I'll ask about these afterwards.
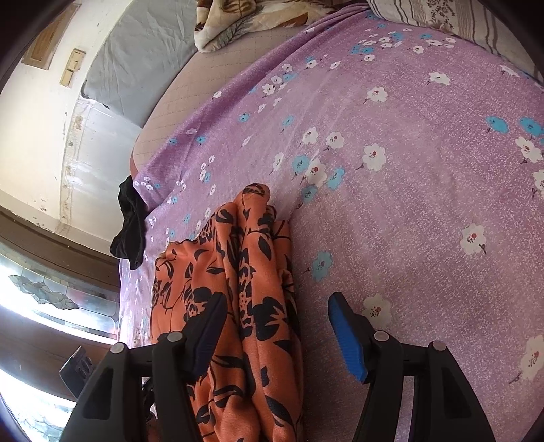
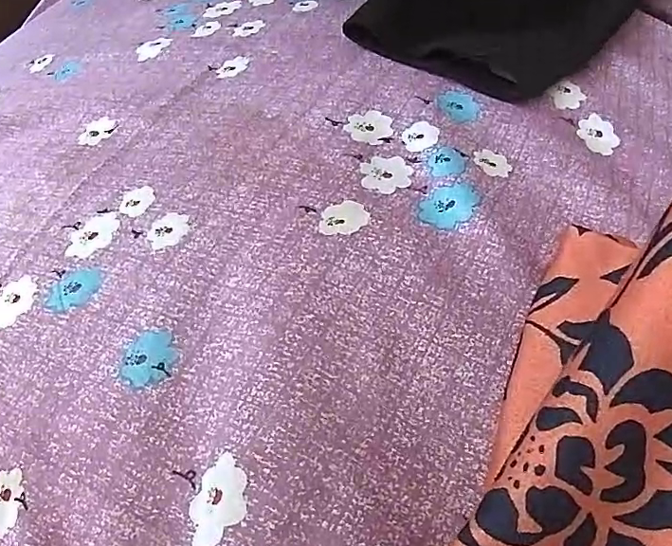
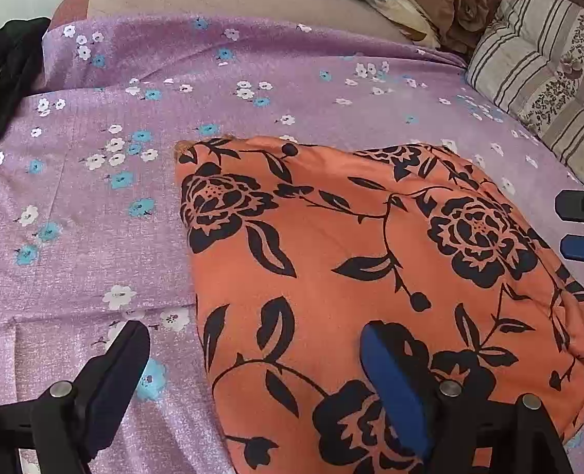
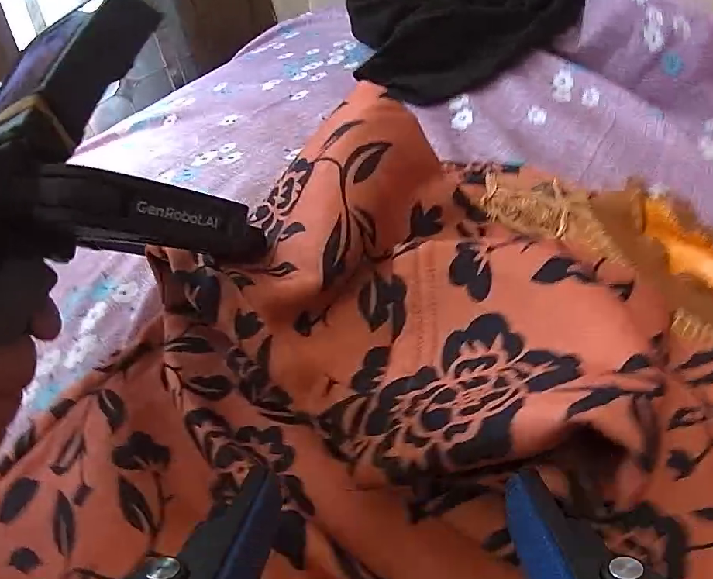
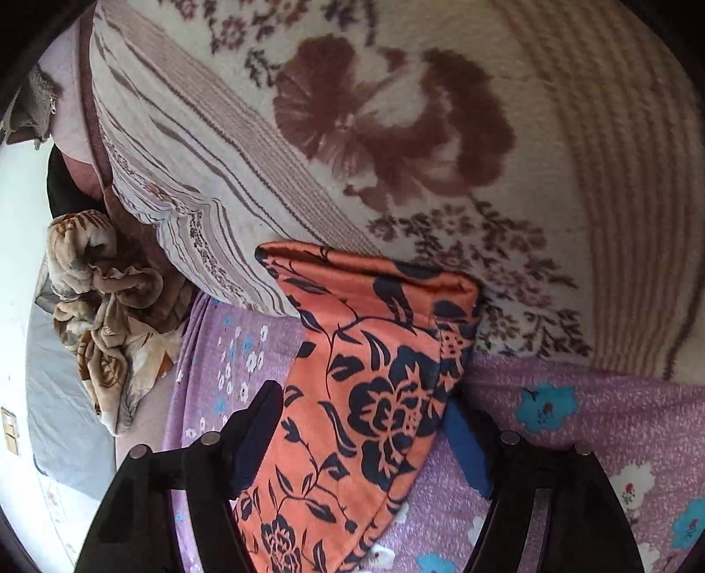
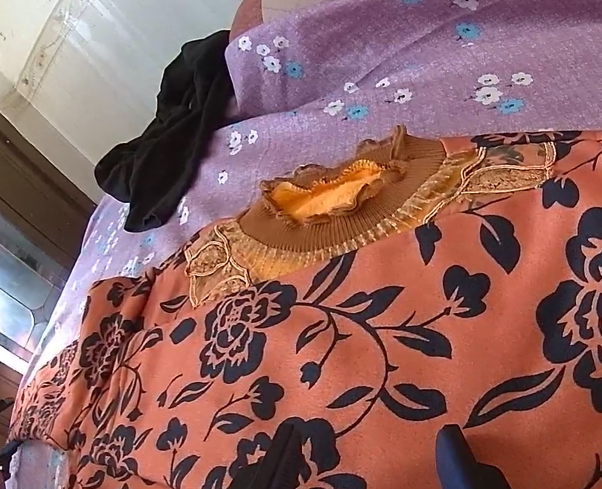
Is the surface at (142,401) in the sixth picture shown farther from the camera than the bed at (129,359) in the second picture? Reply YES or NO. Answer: YES
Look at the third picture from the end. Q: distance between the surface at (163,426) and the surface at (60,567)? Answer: 0.080 m
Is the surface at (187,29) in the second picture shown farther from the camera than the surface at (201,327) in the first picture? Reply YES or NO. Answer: YES
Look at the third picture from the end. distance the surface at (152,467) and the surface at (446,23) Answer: 0.472 m
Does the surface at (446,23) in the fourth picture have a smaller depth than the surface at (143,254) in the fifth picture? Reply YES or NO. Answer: NO
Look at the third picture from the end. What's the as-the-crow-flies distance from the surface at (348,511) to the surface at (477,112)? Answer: 0.354 m
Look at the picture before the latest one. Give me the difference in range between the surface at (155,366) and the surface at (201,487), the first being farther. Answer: 0.344 m
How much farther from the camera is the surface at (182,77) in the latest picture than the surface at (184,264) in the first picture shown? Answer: 0.345 m
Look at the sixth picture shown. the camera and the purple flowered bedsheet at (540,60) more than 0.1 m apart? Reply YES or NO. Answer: YES
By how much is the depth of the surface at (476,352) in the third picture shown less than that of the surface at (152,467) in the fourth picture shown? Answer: 0.051 m
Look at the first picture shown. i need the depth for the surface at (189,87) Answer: 0.377 m
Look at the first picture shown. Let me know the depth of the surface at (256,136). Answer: 0.302 m
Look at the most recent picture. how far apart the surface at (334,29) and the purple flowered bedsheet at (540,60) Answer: 0.225 m
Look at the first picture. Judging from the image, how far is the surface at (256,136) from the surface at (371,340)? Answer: 0.315 m
